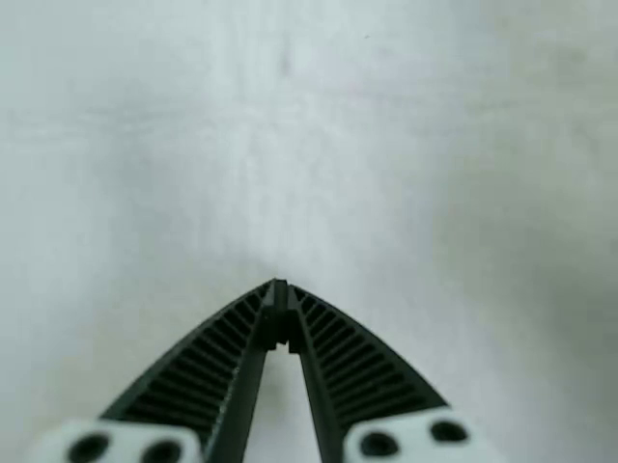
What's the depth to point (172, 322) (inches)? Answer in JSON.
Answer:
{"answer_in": 6.2}
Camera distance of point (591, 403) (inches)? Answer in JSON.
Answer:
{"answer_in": 4.9}
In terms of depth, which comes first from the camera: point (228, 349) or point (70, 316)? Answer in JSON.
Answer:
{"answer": "point (228, 349)"}
